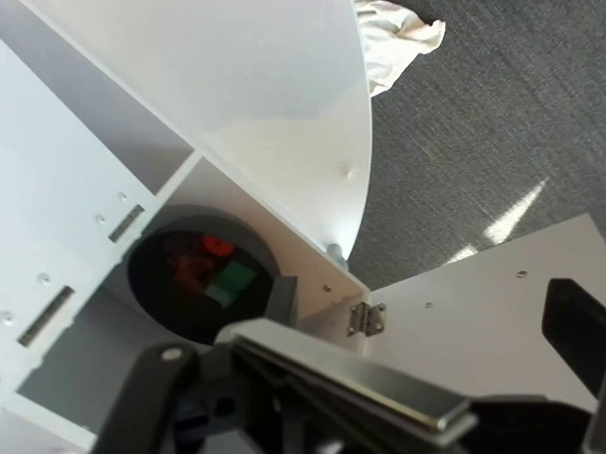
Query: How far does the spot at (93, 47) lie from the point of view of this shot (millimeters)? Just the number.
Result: 512
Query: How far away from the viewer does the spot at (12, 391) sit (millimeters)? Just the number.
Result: 253
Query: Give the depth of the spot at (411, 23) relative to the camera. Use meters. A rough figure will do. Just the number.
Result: 1.10
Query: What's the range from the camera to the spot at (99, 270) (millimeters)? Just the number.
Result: 322
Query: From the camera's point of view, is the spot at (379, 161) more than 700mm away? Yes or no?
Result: Yes
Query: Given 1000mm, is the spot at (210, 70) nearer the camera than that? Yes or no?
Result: Yes
